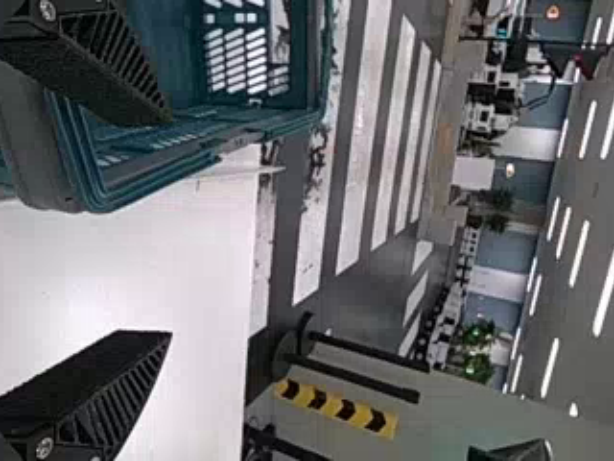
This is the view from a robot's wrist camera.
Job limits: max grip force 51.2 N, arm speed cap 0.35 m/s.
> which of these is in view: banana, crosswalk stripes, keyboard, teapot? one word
stripes
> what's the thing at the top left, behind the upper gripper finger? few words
a teal plastic basket
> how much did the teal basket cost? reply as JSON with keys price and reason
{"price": null, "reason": "can't tell the cost from a photo"}
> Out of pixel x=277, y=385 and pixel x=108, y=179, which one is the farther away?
pixel x=277, y=385
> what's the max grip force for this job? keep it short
51.2 N
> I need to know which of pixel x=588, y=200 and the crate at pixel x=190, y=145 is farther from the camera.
pixel x=588, y=200
